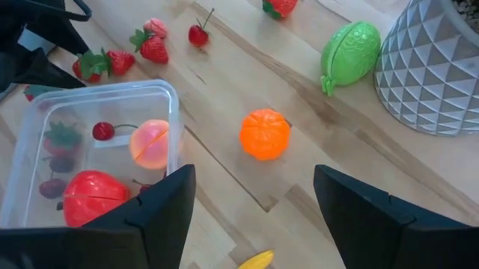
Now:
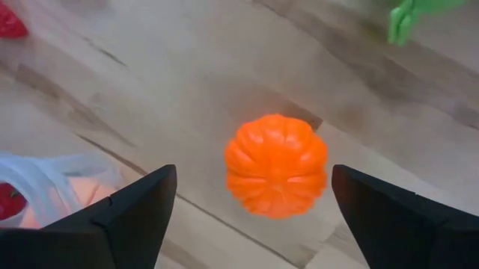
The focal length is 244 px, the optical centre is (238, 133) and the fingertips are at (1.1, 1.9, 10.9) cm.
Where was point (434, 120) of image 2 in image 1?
[347, 135]
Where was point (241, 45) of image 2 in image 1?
[260, 84]
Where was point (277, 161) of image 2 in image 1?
[265, 121]
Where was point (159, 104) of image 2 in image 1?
[215, 103]
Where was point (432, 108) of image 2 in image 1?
[346, 129]
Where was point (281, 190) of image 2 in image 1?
[264, 133]
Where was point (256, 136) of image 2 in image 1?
[258, 113]
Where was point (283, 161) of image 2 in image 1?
[267, 122]
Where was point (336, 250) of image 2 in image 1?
[289, 202]
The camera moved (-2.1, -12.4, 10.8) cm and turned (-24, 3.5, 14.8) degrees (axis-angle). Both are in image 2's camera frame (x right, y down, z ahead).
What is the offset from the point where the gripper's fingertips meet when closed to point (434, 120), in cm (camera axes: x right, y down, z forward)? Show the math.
Same point in image 1: (347, 135)
Lens distortion: small
With the camera's turn undone = (347, 135) rotated by (24, -3.5, -14.8) degrees = (323, -1)
Shift in y = -1 - 120 = -121 px
Pixels from centre = -1 - 133 = -134 px
Depth = (focal length * move down - pixels from centre * move ahead) / shift = (244 * (-12.4) - (-134) * 10.8) / (-121) = (-3025.6 - (-1447.2)) / (-121) = -1578.4 / (-121) = 13.0 cm
Right of the camera ≈ 10.6 cm
Down from the camera ≈ -0.7 cm
From the fingertips = (right, down, depth) - fingertips = (10.6, -0.7, 13.0) - (1.1, 1.9, 10.9) = (9.5, -2.6, 2.1) cm
If I closed now, would that point be between the fingertips? no
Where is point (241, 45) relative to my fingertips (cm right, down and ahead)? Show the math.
Same point in image 1: (260, 84)
Lens distortion: small
With the camera's turn undone = (260, 84) rotated by (24, -3.5, -14.8) degrees = (217, -42)
Shift in y = -42 - 45 = -87 px
Pixels from centre = -42 - 133 = -175 px
Depth = (focal length * move down - pixels from centre * move ahead) / shift = (244 * (-12.4) - (-175) * 10.8) / (-87) = (-3025.6 - (-1890)) / (-87) = -1135.6 / (-87) = 13.1 cm
Right of the camera = (x - centre x) * depth / focal length = (241 - 238) * 13.1 / 244 = 0.2 cm
Down from the camera = (y - centre y) * depth / focal length = (45 - 133) * 13.1 / 244 = -4.7 cm
From the fingertips = (right, down, depth) - fingertips = (0.2, -4.7, 13.1) - (1.1, 1.9, 10.9) = (-0.9, -6.6, 2.2) cm
If I closed now, would that point be between the fingertips? no
